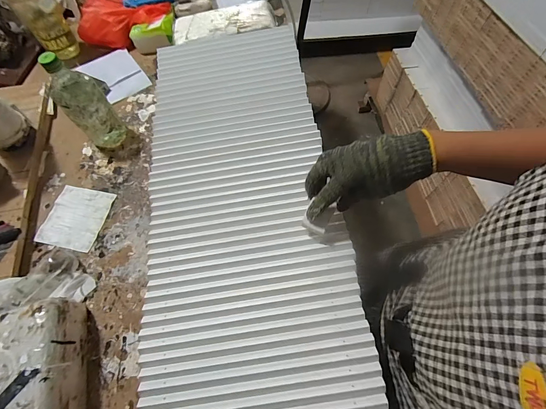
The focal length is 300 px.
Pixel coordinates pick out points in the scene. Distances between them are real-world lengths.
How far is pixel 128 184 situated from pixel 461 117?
1.14m

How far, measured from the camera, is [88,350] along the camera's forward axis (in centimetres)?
49.2

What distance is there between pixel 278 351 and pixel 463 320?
217mm

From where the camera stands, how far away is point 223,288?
1.377ft

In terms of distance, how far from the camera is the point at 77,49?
86.8cm

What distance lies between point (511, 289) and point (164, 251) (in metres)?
0.41

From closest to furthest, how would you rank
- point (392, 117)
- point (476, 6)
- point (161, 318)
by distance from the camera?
point (161, 318), point (476, 6), point (392, 117)

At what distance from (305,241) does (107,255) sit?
0.39 meters

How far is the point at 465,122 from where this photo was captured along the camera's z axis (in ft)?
3.64

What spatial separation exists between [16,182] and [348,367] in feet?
2.33

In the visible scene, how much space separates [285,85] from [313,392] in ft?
1.67

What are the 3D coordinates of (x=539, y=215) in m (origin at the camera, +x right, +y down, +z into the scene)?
(0.186, 0.008, 0.211)

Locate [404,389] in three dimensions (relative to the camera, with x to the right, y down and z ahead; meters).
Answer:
(0.159, 0.224, 0.366)

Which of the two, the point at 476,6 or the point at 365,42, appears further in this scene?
the point at 365,42

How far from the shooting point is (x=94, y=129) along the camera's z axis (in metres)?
0.64

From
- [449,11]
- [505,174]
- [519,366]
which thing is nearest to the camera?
[519,366]

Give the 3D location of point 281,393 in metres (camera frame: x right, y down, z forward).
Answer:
(0.010, 0.224, 0.358)

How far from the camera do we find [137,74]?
2.590 feet

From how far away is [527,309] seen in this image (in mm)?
194

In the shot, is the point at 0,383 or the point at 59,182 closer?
the point at 0,383

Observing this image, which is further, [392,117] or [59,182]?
[392,117]

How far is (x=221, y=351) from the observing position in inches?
15.12

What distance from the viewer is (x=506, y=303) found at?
21.0cm
